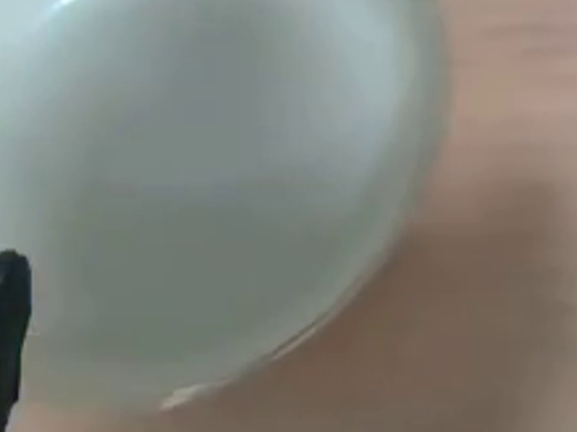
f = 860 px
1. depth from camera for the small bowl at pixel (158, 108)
10.6 in.
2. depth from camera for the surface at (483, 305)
8.5 in.
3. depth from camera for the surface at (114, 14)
11.5 in.
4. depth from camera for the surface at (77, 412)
8.9 in.
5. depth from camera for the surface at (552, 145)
9.2 in.
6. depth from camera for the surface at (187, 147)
10.2 in.
